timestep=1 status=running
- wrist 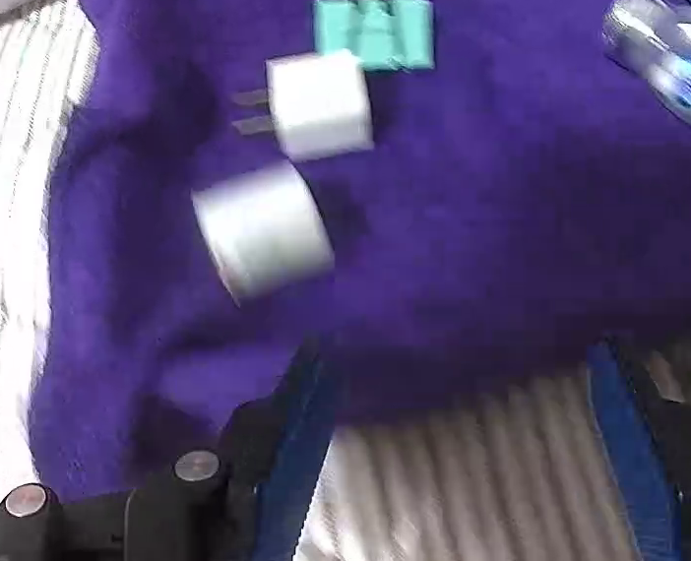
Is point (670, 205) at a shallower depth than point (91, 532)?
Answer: no
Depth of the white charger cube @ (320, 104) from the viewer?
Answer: around 181 mm
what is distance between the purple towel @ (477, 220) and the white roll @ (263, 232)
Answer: around 68 mm
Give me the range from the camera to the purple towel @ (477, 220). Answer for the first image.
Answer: around 184 mm
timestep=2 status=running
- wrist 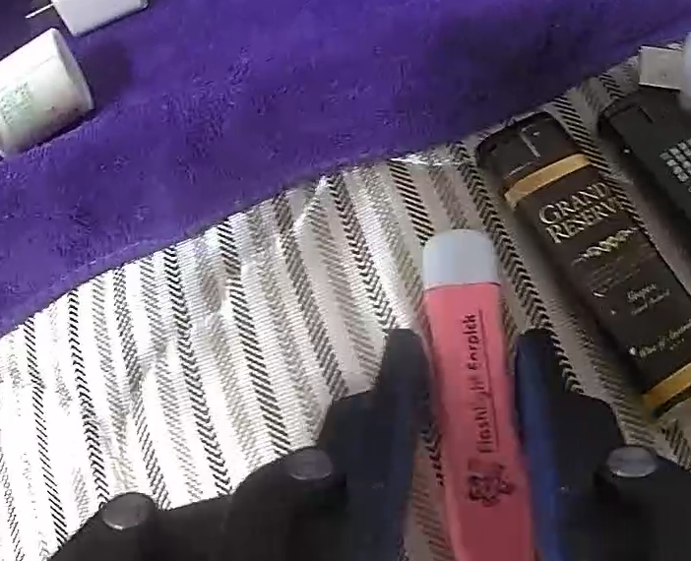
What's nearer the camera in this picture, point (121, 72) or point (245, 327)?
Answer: point (245, 327)
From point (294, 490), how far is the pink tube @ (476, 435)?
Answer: around 44 mm
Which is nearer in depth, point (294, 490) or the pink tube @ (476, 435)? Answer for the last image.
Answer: point (294, 490)
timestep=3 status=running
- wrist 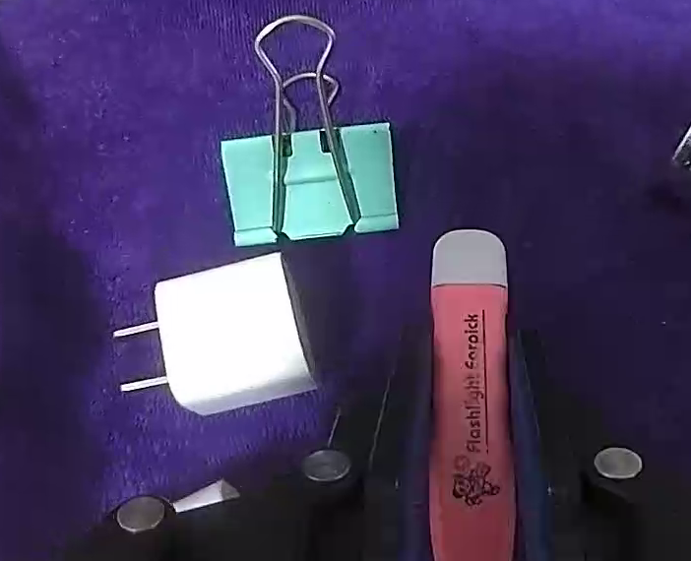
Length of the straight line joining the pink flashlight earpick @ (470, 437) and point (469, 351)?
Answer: around 16 mm
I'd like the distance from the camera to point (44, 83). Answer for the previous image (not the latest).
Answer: around 148 mm
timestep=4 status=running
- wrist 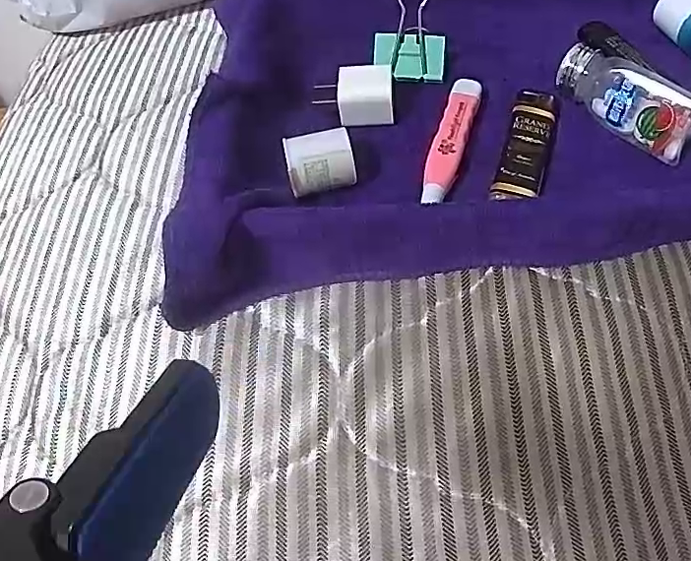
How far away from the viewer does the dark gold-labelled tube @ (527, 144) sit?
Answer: around 282 mm
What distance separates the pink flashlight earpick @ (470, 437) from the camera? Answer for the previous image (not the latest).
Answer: around 108 mm
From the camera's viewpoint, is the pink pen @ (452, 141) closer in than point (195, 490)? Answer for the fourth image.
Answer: no
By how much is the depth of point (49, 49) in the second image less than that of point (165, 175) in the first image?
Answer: 34 mm
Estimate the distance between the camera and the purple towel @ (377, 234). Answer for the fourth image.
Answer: around 248 mm
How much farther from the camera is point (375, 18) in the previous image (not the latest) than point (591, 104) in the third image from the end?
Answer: 26 mm
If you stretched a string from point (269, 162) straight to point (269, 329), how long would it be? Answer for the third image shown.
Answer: around 42 mm
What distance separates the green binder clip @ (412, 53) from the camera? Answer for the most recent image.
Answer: around 320 mm
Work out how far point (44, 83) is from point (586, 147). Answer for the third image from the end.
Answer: around 147 mm
